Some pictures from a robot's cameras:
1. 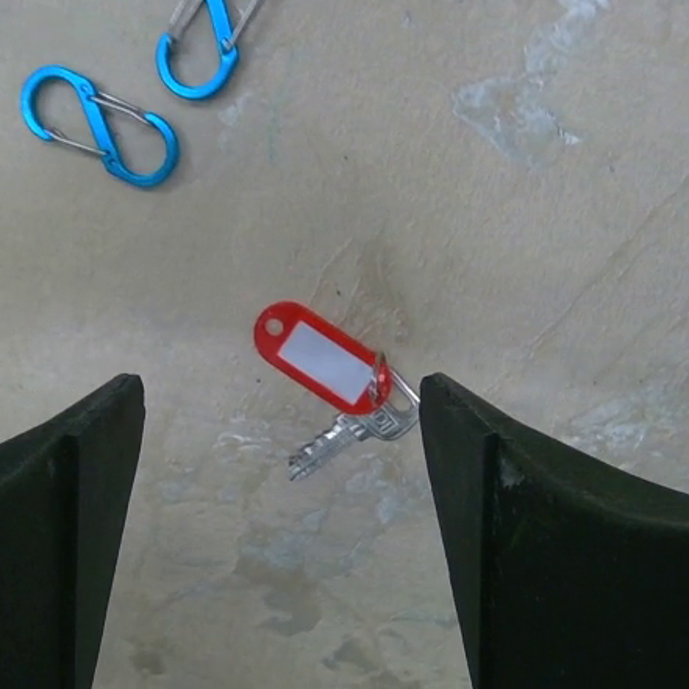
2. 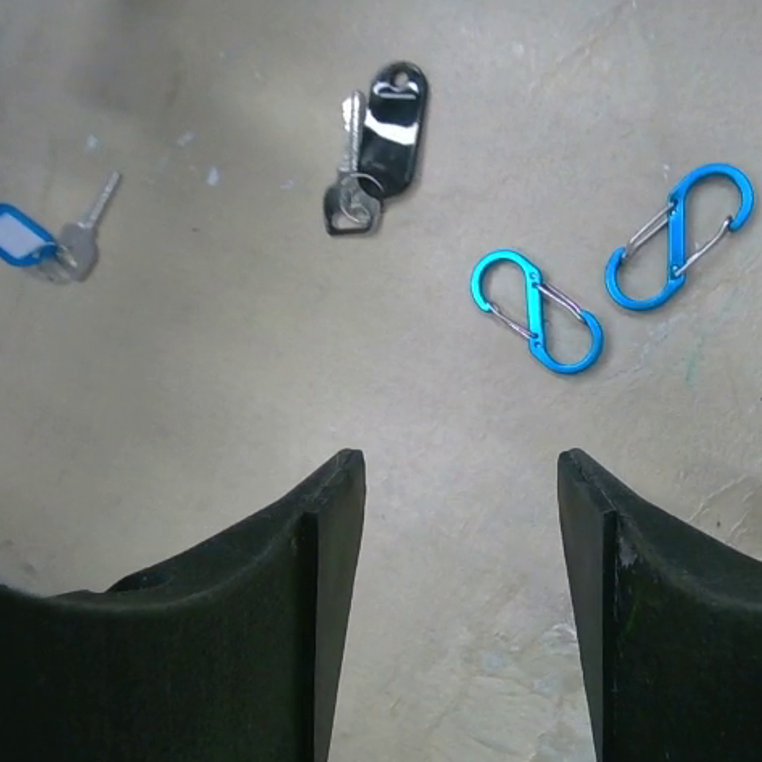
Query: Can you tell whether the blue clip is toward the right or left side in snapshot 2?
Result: Right.
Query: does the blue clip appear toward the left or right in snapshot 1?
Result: Left.
